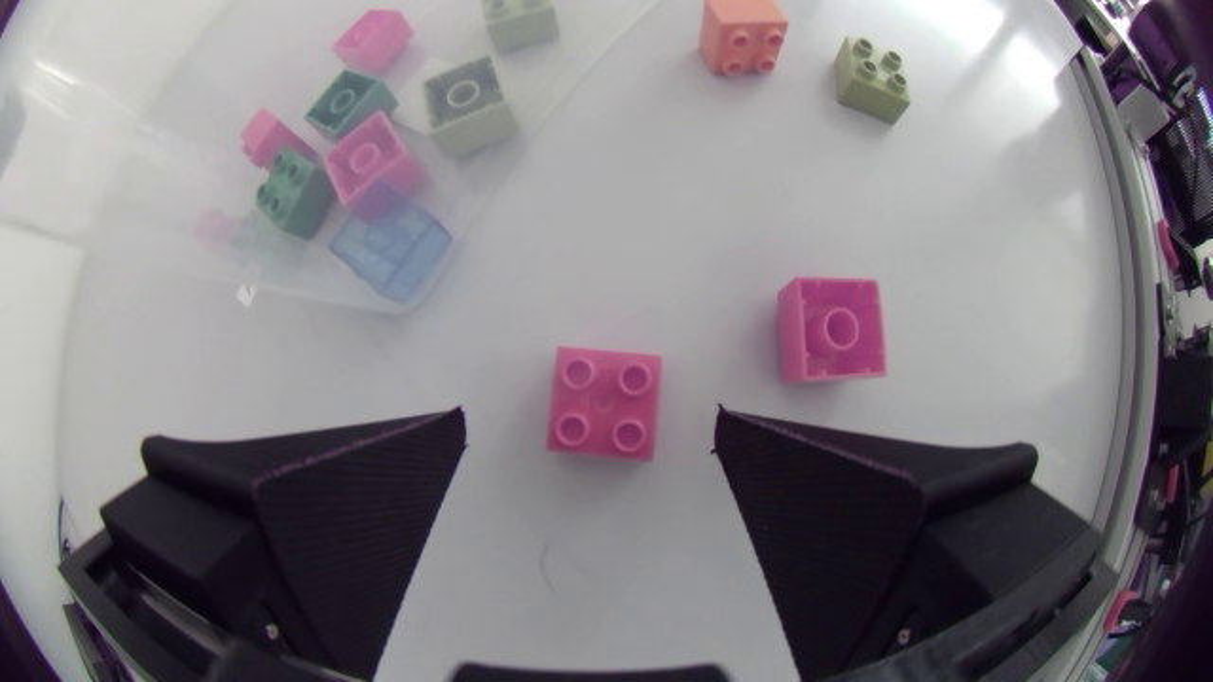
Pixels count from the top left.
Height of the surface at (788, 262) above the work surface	0.0 cm.
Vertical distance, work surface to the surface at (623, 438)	1.8 cm.
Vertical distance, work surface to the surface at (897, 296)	0.0 cm.
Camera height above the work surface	14.3 cm.
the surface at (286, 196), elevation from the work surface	2.3 cm.
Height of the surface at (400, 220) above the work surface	2.1 cm.
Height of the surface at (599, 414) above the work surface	1.9 cm.
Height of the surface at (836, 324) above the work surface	1.8 cm.
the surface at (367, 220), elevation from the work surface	2.5 cm.
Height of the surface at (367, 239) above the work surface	2.6 cm.
